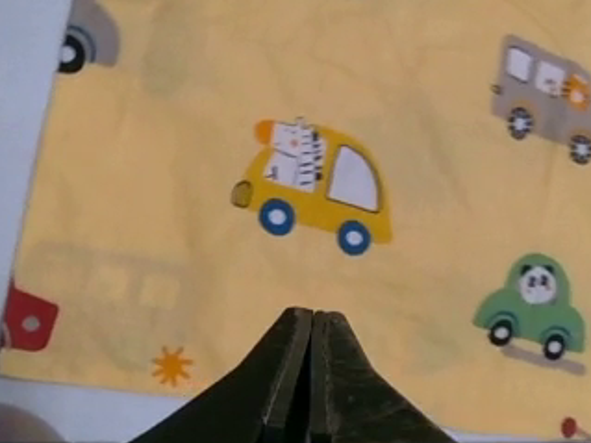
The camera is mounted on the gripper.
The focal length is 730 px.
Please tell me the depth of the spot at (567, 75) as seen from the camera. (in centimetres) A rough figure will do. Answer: 44 centimetres
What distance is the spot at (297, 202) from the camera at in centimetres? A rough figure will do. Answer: 37 centimetres
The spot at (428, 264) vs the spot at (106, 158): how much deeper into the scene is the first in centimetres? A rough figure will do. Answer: 6 centimetres
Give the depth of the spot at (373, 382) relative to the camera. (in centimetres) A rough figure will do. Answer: 10 centimetres
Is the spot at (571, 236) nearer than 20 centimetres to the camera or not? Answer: no
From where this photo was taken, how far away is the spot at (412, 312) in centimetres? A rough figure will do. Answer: 40 centimetres
